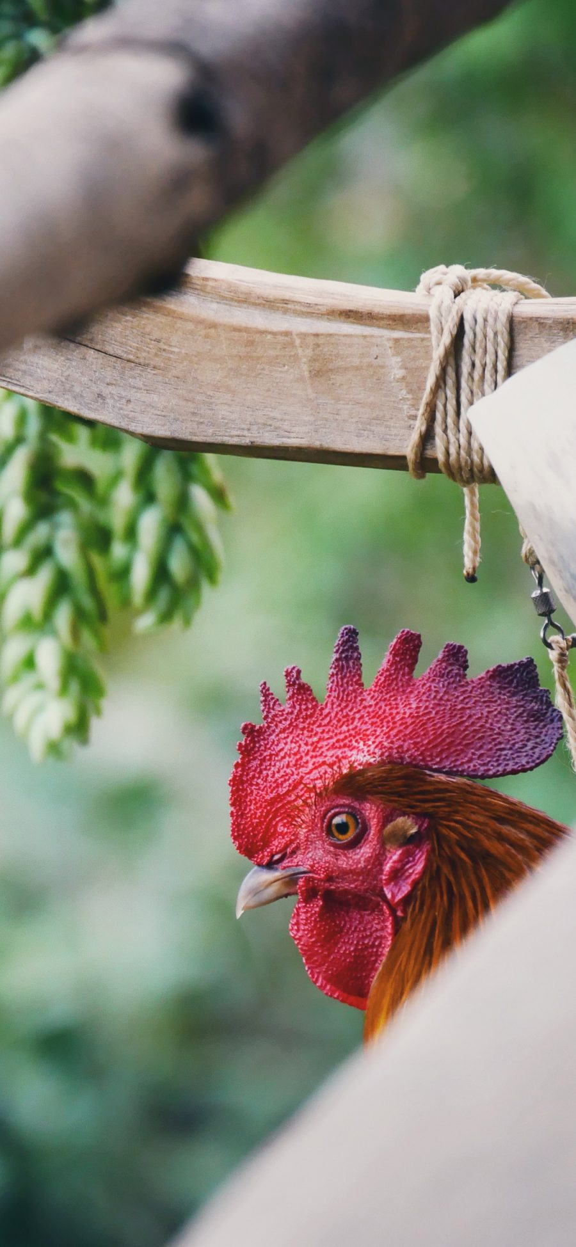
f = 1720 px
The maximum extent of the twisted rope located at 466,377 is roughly 96mm.
